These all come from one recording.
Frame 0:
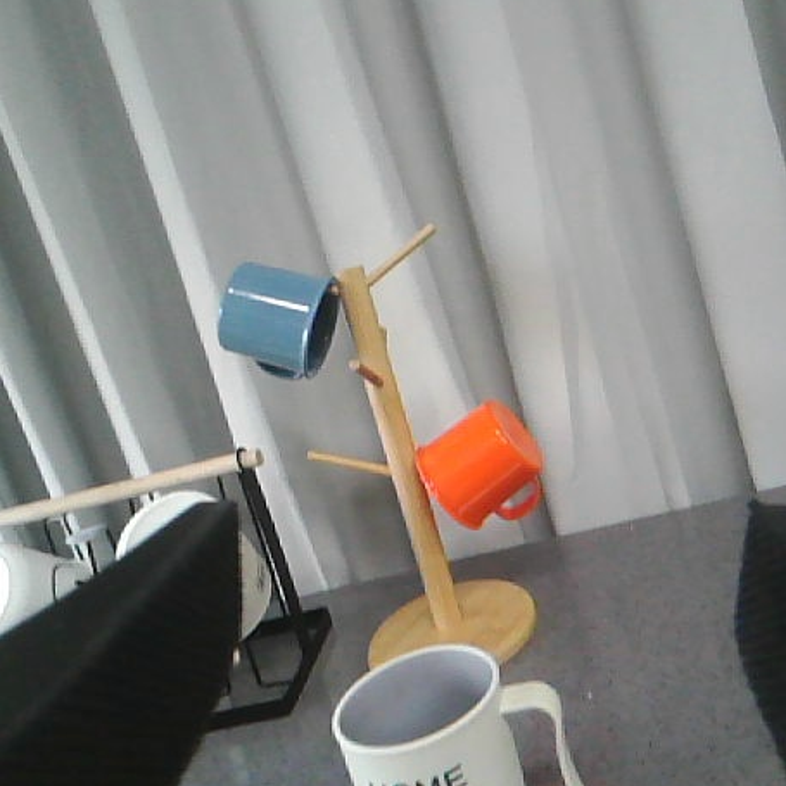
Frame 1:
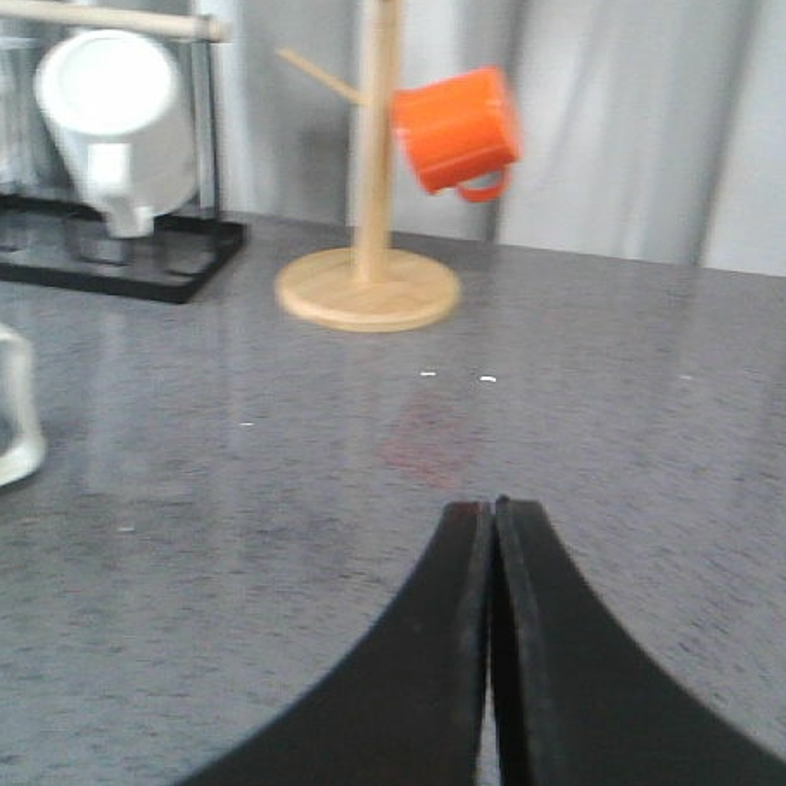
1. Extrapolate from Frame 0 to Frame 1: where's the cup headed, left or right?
right
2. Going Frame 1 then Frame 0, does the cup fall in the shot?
yes
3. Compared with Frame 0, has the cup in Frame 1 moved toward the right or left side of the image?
right
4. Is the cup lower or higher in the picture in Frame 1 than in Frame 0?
higher
